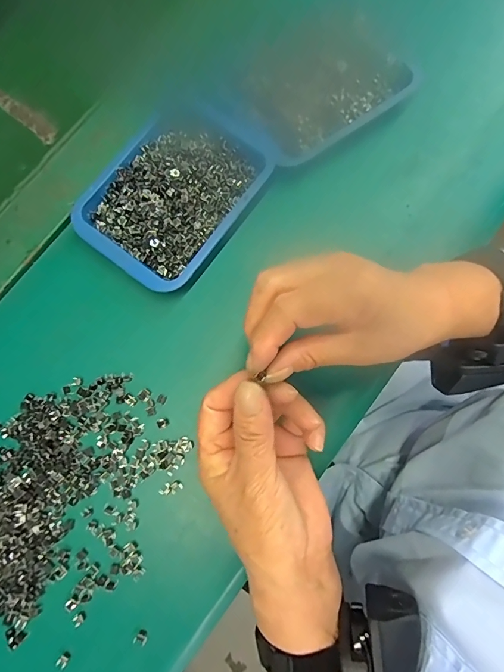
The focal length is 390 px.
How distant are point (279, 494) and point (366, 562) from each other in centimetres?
14.2

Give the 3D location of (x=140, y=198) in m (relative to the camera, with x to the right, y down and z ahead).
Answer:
(-0.094, -0.116, 0.327)

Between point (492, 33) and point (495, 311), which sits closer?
point (495, 311)

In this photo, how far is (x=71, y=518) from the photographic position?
0.30 metres

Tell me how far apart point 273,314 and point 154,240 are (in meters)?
0.16

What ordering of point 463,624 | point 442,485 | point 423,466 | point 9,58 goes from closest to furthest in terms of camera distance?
point 463,624 < point 442,485 < point 423,466 < point 9,58

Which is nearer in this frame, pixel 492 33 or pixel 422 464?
pixel 422 464

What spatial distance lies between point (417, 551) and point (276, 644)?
10.1 cm

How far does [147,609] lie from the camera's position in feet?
0.95

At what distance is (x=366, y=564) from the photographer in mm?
297

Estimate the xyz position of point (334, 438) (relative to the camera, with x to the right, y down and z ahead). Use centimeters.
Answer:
(6.5, 8.0, 30.5)

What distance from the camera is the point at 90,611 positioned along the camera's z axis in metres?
0.29

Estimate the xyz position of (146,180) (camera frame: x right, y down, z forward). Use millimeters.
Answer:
(-90, -133, 333)

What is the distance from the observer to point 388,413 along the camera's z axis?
1.476ft

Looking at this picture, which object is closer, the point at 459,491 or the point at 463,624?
the point at 463,624

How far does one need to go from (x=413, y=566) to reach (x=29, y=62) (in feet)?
2.55

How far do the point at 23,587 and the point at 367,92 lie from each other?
1.569ft

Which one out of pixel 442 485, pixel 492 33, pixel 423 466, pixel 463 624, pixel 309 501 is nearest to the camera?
pixel 463 624

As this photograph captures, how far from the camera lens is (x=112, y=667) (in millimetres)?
288

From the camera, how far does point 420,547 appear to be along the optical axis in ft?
0.78

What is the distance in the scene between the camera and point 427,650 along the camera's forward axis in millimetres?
212

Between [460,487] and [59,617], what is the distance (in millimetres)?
302

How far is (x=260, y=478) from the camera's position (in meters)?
0.21
